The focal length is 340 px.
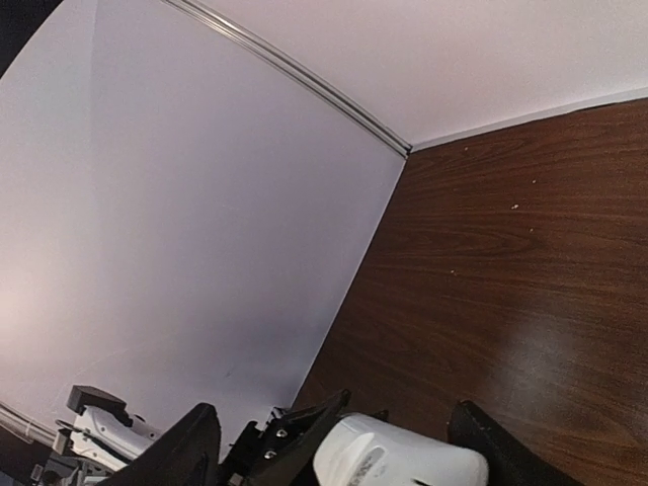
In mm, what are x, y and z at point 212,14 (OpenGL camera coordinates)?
(-271, 524, -645)

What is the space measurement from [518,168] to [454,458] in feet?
1.699

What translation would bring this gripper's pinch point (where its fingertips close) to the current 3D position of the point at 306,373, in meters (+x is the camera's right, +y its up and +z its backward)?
(-0.055, -0.257, -0.678)

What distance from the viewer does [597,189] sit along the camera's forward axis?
0.342m

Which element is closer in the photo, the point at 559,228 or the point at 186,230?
the point at 559,228

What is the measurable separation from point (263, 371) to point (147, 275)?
0.332 meters

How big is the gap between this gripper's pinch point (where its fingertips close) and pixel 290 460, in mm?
95

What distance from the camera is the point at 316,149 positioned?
0.784 metres

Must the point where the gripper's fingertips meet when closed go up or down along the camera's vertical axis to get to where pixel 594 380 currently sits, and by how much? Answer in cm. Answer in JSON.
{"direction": "down", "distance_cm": 8.6}

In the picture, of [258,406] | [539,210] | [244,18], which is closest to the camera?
[539,210]

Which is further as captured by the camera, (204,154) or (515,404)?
(204,154)

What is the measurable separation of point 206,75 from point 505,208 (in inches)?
25.76

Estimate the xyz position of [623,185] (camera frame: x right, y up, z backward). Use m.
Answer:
(0.361, 0.068, -0.310)

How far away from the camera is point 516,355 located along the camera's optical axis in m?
0.350

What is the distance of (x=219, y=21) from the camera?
656 mm

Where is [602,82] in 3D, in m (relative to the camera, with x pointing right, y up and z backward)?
(0.415, 0.240, -0.366)

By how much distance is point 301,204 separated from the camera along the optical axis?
30.26 inches

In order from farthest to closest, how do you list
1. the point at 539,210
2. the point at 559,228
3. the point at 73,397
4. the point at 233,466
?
the point at 539,210 > the point at 559,228 > the point at 73,397 > the point at 233,466

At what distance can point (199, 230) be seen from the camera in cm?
67.4

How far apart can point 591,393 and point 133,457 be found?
48.0 cm

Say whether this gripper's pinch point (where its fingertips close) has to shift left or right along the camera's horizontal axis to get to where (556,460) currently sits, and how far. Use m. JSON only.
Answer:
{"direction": "right", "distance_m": 0.226}

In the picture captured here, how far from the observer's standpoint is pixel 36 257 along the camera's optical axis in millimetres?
522

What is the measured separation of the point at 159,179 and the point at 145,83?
0.218 metres

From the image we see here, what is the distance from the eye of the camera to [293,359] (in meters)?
0.764

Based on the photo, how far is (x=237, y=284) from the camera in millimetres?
709

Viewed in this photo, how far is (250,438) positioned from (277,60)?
762 millimetres

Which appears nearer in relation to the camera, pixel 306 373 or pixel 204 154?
pixel 204 154
